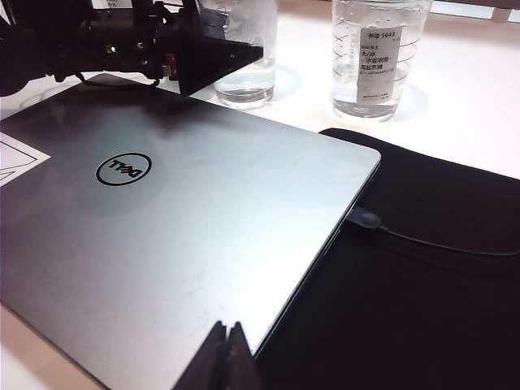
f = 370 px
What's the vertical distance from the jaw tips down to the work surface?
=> about 10.0 cm
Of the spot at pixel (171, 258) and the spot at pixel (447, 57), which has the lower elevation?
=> the spot at pixel (447, 57)
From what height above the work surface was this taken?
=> about 19.1 cm
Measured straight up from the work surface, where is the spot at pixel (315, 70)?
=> about 0.0 cm
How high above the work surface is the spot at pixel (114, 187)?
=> about 2.2 cm
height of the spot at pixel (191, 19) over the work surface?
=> about 8.9 cm
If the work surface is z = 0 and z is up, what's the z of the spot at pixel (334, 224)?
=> about 2.3 cm
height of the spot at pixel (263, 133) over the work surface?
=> about 2.4 cm
